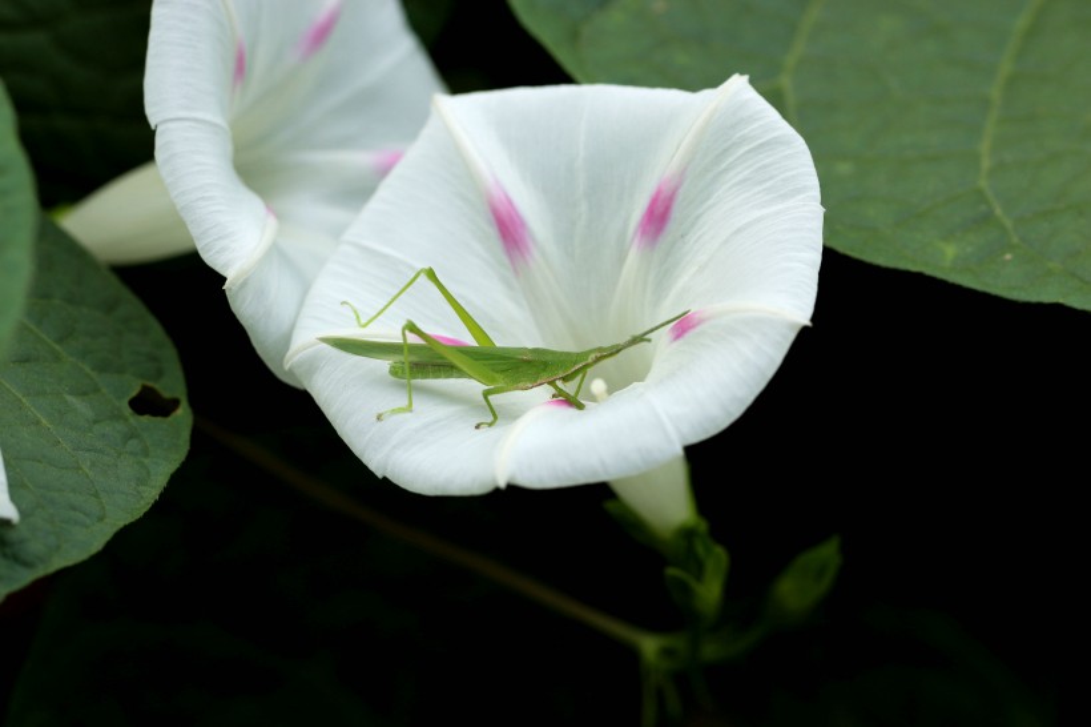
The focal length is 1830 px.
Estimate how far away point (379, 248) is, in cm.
21.7
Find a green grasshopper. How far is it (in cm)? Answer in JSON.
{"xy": [479, 356], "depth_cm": 20.6}
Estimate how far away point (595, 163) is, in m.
0.22
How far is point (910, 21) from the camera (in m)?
0.25
